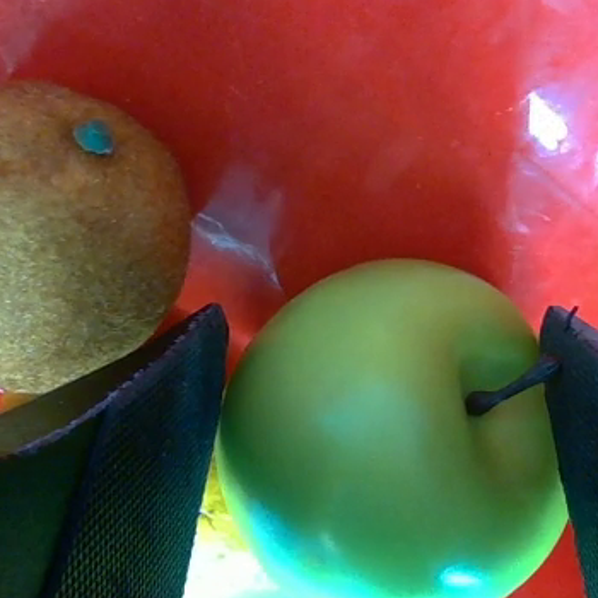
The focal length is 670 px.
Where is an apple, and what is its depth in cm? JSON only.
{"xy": [376, 450], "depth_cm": 12.4}
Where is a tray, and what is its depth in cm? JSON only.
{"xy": [393, 57], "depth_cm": 13.9}
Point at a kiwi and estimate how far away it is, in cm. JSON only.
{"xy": [35, 226], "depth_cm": 11.7}
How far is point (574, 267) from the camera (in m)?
0.173
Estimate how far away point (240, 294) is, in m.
0.179
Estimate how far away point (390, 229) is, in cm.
16.6
